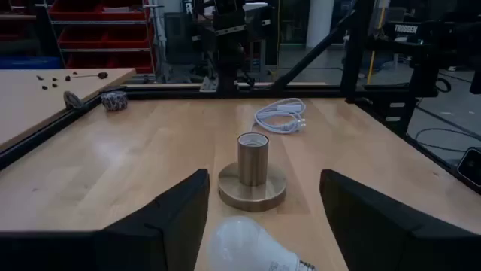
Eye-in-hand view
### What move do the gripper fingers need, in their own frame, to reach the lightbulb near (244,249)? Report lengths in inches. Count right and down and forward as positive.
0, 4, 3

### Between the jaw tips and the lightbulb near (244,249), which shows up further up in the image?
the jaw tips

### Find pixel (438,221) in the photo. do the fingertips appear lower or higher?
higher

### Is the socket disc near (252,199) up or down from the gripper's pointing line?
down

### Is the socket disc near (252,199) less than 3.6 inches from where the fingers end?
nope

